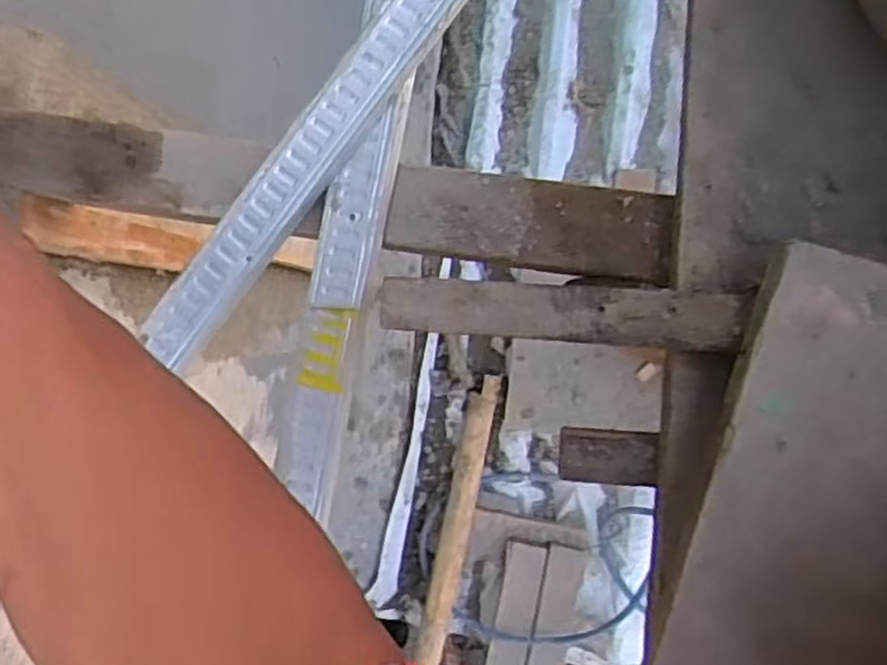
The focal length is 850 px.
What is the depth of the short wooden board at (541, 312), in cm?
46.4
